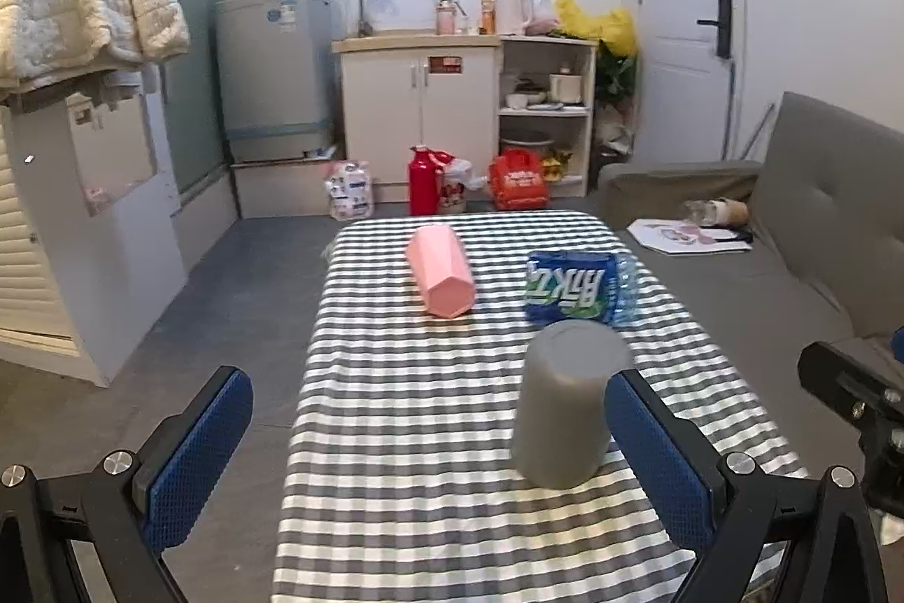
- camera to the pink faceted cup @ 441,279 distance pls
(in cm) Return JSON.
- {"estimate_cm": 41.1}
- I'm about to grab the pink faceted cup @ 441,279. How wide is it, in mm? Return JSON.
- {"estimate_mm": 57}
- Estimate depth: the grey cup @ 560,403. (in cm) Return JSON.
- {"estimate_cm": 22.1}
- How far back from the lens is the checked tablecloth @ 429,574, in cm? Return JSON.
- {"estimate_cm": 20.2}
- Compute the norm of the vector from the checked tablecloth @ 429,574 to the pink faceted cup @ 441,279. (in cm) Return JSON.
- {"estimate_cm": 26.6}
